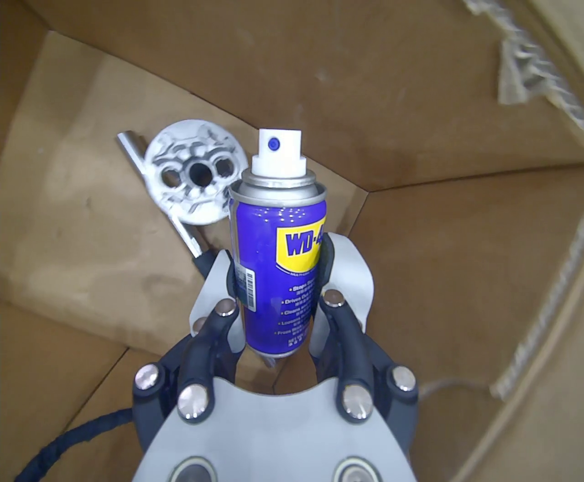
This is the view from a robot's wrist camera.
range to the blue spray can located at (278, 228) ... 8.6 cm
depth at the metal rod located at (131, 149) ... 15.2 cm
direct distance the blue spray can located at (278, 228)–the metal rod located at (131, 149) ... 14.0 cm
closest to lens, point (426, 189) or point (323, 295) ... Point (323, 295)
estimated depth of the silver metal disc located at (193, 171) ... 13.1 cm
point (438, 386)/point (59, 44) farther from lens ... Point (59, 44)
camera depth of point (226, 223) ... 18.6 cm
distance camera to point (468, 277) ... 9.5 cm
